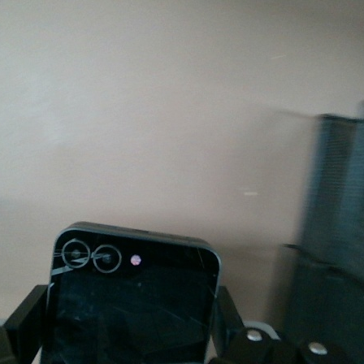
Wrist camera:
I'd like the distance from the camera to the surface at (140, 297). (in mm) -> About 135 millimeters from the camera.
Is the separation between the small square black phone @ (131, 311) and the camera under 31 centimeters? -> Yes.
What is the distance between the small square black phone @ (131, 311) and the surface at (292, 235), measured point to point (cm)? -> Approximately 23.2 centimeters.
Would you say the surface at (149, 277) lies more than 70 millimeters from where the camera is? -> Yes.
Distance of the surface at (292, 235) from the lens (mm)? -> The surface at (292, 235) sits about 326 millimeters away.
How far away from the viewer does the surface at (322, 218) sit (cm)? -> Roughly 28.7 centimeters.
